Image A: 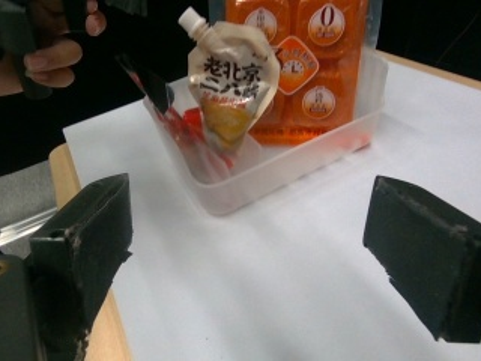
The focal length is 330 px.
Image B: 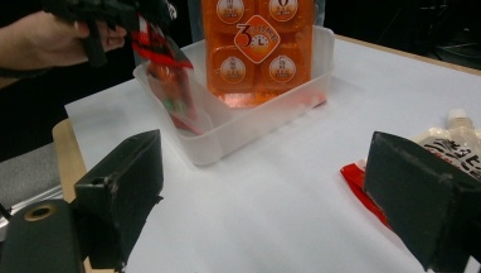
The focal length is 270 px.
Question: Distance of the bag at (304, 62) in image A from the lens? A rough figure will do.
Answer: 36 centimetres

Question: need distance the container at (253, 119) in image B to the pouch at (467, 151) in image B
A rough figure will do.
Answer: 22 centimetres

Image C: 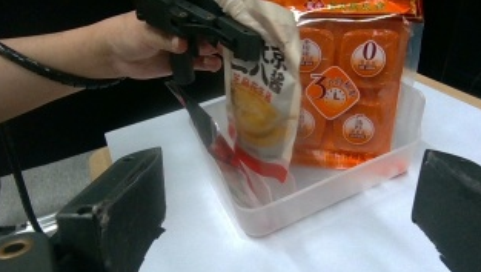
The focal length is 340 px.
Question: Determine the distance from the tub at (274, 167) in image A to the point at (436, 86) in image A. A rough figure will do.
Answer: 30 centimetres

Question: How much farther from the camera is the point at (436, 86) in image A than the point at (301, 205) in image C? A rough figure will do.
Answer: 14 centimetres

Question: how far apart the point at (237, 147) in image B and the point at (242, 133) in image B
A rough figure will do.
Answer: 2 centimetres

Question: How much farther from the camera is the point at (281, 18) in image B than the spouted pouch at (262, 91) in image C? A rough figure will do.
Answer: 7 centimetres

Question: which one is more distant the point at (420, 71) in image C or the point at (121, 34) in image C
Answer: the point at (420, 71) in image C

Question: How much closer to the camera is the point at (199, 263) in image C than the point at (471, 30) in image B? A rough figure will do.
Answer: 132 centimetres

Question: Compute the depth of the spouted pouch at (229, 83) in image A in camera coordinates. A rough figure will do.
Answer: 29 centimetres

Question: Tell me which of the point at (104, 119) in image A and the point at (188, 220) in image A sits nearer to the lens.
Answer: the point at (188, 220) in image A

